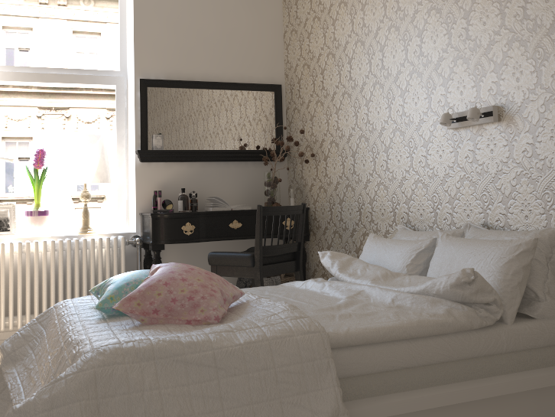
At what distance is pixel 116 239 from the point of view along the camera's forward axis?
4361mm

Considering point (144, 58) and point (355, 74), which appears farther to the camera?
point (144, 58)

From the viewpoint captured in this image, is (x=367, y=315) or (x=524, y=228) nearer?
(x=367, y=315)

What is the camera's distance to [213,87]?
4764mm

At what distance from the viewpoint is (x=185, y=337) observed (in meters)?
1.97

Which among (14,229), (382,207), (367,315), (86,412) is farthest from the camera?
(14,229)

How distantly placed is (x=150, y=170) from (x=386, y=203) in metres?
1.71

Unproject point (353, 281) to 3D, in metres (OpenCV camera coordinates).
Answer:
(0.33, 0.31, 2.98)

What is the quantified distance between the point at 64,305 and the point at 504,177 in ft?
6.23

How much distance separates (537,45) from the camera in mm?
2671

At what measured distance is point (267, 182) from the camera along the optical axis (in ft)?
15.3

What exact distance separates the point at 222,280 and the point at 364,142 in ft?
5.99

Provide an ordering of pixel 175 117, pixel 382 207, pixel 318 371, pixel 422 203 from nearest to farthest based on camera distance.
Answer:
1. pixel 318 371
2. pixel 422 203
3. pixel 382 207
4. pixel 175 117

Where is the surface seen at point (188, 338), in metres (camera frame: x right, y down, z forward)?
(-0.25, 0.36, 1.96)

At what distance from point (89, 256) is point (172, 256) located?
564 mm

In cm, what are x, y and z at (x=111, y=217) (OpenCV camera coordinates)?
(-116, 6, 475)

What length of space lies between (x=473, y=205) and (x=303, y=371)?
147cm

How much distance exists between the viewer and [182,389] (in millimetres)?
1877

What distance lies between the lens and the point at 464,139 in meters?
3.12

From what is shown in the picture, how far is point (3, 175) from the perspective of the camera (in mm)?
4482

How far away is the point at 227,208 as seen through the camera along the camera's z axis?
4.53 metres

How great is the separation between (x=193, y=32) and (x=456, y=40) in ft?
7.19

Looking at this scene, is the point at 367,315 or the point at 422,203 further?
the point at 422,203
